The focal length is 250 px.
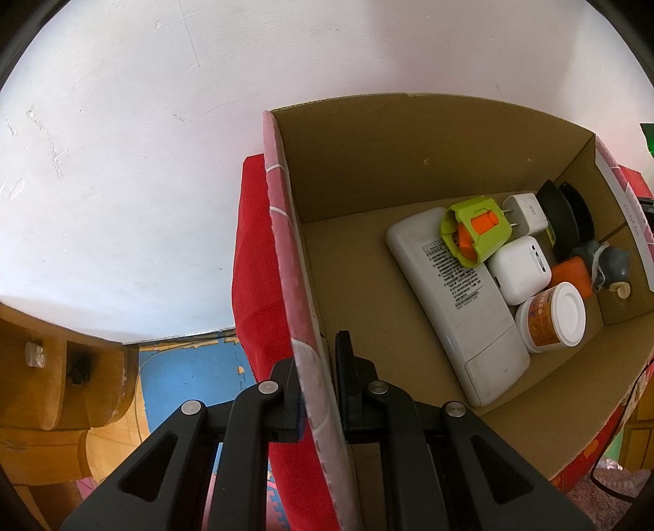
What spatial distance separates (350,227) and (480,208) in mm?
99

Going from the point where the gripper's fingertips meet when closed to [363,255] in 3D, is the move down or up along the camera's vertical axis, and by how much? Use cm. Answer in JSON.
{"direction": "up", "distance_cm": 4.4}

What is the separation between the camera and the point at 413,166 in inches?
6.23

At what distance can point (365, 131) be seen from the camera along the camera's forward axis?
12.8 centimetres

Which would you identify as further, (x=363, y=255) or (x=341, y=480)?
(x=363, y=255)

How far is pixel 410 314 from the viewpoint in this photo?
165mm

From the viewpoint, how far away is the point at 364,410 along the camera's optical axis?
0.206 ft

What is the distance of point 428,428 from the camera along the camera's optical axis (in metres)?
0.054

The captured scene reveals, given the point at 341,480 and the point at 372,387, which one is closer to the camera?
the point at 341,480

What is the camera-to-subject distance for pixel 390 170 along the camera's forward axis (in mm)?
160

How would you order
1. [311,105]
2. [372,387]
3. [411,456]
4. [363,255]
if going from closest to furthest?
[411,456], [372,387], [311,105], [363,255]

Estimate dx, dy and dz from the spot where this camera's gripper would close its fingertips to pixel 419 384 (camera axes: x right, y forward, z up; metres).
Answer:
(0.064, 0.016, -0.043)

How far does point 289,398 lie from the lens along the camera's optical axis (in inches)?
2.57

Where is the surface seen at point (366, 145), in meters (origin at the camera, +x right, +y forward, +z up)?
(0.026, 0.138, 0.074)

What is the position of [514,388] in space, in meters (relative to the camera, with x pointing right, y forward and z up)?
(0.143, 0.132, -0.090)

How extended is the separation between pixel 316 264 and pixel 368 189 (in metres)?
0.066

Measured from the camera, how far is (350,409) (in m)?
0.062

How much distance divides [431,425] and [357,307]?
0.116 metres

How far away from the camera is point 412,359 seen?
0.154 metres

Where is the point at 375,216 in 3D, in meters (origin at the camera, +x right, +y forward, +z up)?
(0.041, 0.193, 0.041)

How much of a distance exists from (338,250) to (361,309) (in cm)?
4.6

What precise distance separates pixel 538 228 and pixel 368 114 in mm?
169

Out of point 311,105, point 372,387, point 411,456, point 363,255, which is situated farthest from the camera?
point 363,255

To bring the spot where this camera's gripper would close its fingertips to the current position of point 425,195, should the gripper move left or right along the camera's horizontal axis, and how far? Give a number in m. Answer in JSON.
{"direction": "right", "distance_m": 0.084}

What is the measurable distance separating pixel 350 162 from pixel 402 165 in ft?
0.124

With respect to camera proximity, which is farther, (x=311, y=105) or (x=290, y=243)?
(x=311, y=105)

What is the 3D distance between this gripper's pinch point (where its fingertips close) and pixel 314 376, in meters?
0.074
